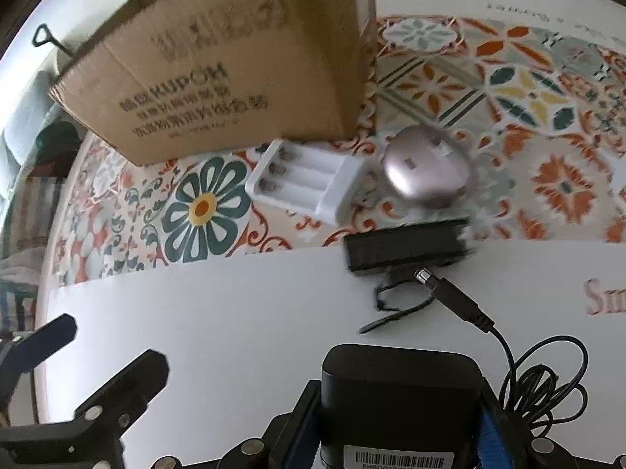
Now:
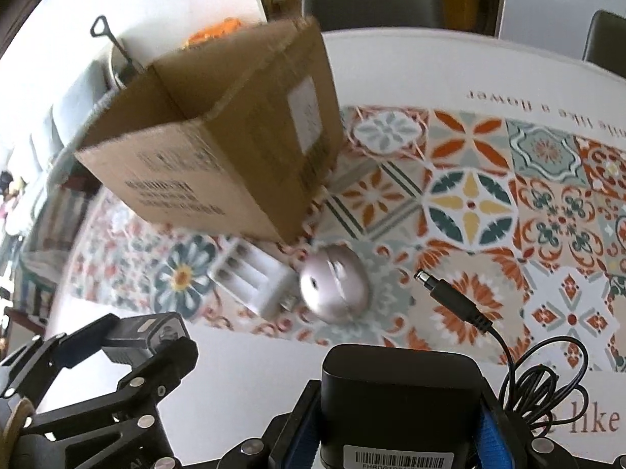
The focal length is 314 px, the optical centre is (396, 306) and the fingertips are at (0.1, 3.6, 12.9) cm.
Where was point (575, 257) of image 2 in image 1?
out of view
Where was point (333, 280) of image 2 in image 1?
[435, 157]
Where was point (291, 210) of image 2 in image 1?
[351, 97]
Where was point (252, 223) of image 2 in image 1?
[308, 110]
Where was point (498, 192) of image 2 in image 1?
[551, 85]
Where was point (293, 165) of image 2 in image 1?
[357, 44]
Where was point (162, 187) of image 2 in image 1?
[179, 88]
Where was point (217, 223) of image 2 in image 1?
[250, 126]
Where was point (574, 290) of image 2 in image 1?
out of view
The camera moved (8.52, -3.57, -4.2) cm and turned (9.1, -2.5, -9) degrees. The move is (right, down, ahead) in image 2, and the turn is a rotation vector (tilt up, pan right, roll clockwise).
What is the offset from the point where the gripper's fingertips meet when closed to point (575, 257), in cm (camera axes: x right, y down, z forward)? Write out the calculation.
In image 1: out of view, so can't triangulate
Depth by eye ≈ 25.0 cm
Right of the camera ≈ 16.3 cm
Down from the camera ≈ -4.5 cm
From the fingertips = (right, down, depth) - fingertips = (16.3, -4.5, 25.0) - (0.1, 3.6, 12.9) = (16.2, -8.1, 12.1) cm
If I closed now, would that point be between the fingertips? no
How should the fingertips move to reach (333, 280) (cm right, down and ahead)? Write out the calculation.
In image 1: (435, 157)
Lens distortion: large, but it has little effect on this depth
Corrected for the turn = (435, 157) rotated by (-9.1, 2.5, 9) degrees = (464, 222)
Shift in x = 464 - 333 = 131 px
Pixels from centre = 464 - 396 = 68 px
Depth = (focal length × move right - pixels from centre × move ahead) / shift = (314 × 8.52 - 68 × (-4.2)) / 131 = (2675.28 - (-285.6)) / 131 = 2960.88 / 131 = 22.6 cm
Right of the camera = (x - centre x) × depth / focal length = (333 - 396) × 22.6 / 314 = -4.5 cm
Down from the camera = (y - centre y) × depth / focal length = (280 - 306) × 22.6 / 314 = -1.9 cm
From the fingertips = (right, down, depth) - fingertips = (-4.5, -1.9, 22.6) - (0.1, 3.6, 12.9) = (-4.6, -5.5, 9.7) cm
If I closed now, would that point be between the fingertips? no
